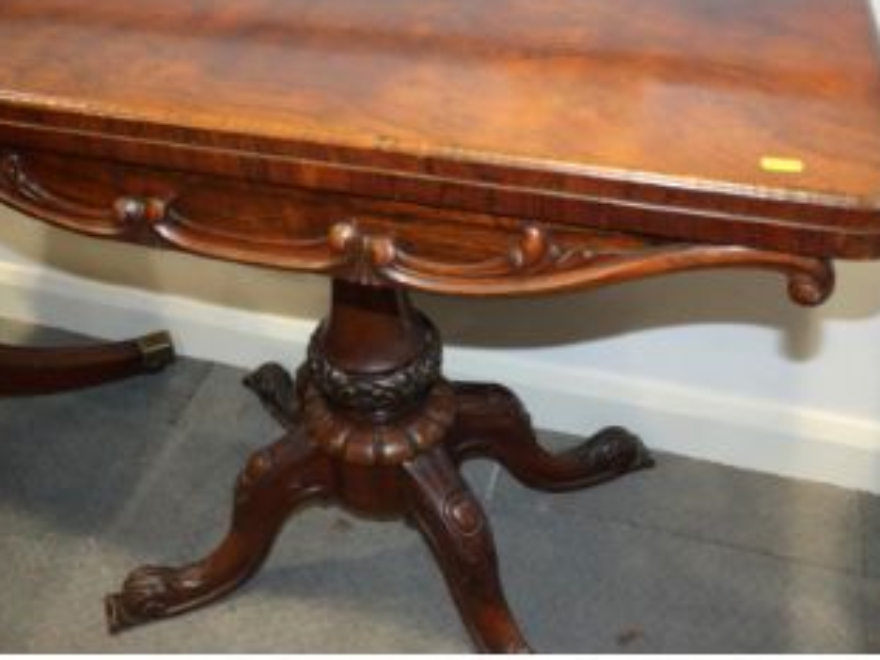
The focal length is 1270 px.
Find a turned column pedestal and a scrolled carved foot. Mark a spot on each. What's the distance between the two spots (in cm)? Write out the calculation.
Turned column pedestal: at (379, 461), depth: about 120.1 cm
Scrolled carved foot: at (241, 542), depth: about 128.9 cm
Gap in the image plane: about 17.3 cm
Depth gap = 128.9 - 120.1 = 8.8 cm
Straight-line distance = sqrt(gap in the image plane^2 + depth gap^2) = sqrt(17.3^2 + 8.8^2) = 19.4 cm
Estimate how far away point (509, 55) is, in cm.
91.6
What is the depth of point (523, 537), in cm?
139.1
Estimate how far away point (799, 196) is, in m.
0.782
